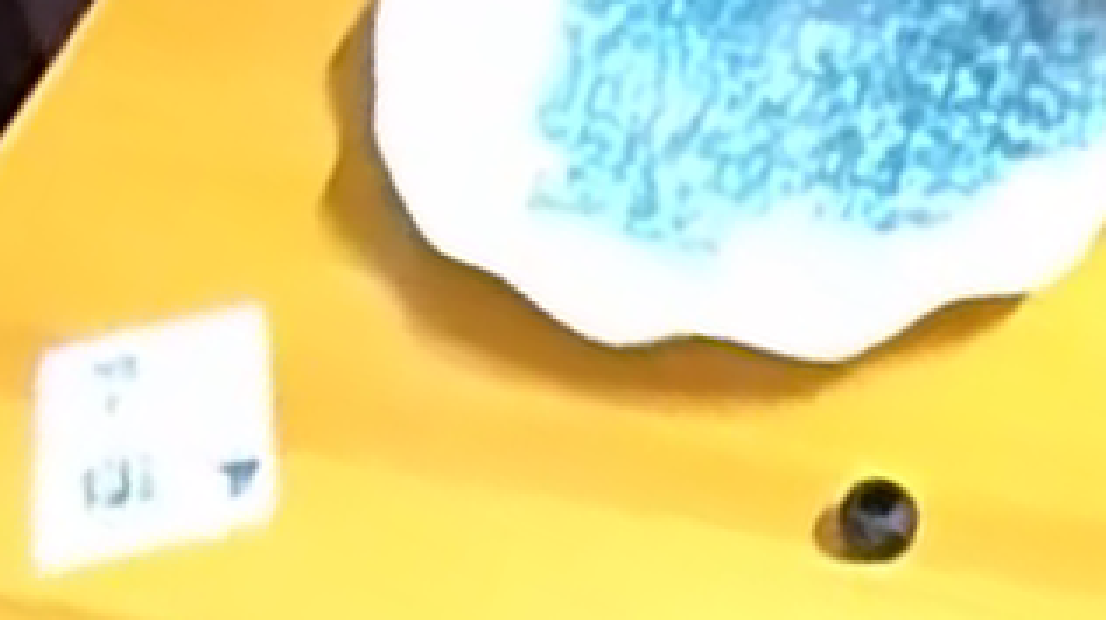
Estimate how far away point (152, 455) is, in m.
0.566
